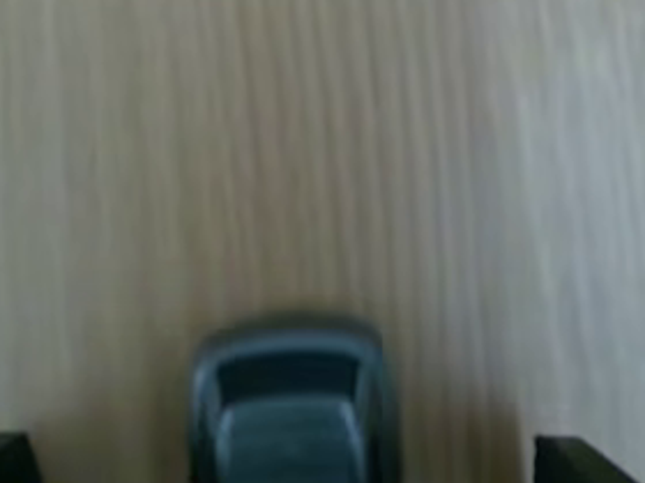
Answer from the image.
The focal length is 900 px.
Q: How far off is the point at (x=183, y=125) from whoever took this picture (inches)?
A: 4.6 inches.
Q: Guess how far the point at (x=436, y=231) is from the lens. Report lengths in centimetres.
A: 12.0 centimetres.
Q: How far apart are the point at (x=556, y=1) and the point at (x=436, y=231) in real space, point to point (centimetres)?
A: 3.5 centimetres.
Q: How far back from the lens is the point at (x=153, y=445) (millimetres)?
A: 120 millimetres.
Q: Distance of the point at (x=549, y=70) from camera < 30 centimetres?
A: Yes.
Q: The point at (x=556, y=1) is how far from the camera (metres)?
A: 0.118 metres.
